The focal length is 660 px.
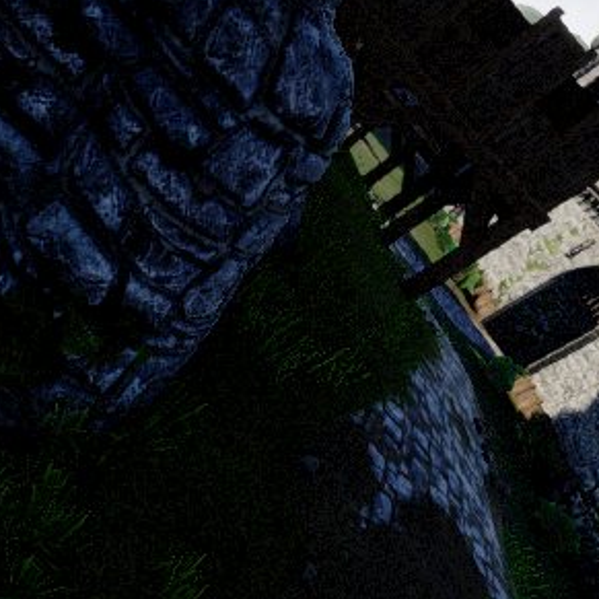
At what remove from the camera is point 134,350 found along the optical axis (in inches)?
230

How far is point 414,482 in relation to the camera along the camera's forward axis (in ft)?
31.7

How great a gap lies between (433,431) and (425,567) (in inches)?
87.9

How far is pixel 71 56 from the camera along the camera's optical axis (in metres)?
5.01

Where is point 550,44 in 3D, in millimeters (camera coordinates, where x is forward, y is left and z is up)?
(11526, -4149, 4358)

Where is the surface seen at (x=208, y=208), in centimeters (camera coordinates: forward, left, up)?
(537, 77, 76)

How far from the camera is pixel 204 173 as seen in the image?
521 cm

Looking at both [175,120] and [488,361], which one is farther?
[488,361]

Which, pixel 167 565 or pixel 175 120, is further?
pixel 167 565

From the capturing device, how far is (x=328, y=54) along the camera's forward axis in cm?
534

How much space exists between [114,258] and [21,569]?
8.32 ft

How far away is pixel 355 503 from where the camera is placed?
8555mm

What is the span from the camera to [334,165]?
1700 centimetres

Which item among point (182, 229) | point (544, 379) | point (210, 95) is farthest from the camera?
point (544, 379)

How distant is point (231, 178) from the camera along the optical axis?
17.4ft

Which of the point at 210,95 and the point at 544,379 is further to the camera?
the point at 544,379

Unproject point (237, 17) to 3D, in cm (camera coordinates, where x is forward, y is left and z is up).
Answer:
(490, 48, 220)

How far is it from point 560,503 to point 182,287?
24335mm

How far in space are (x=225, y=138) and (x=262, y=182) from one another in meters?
0.52

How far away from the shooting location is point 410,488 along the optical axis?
952 centimetres

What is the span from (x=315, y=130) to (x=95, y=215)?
1.97 meters

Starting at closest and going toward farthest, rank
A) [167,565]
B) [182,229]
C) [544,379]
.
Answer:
[182,229] < [167,565] < [544,379]

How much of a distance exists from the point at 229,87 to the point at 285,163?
85 centimetres
